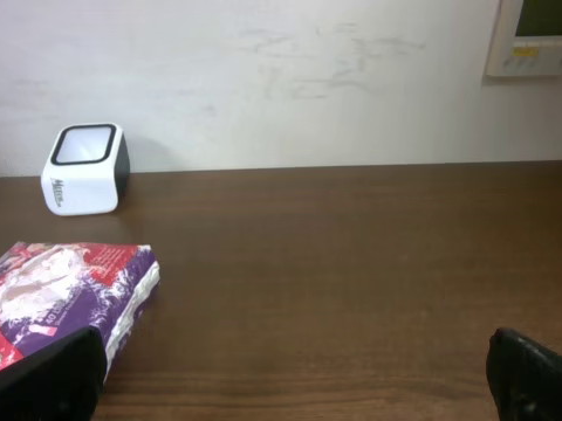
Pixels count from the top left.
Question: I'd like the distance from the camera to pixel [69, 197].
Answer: ~494 mm

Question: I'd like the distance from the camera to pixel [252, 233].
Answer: ~461 mm

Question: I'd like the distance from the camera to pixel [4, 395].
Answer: ~66 mm

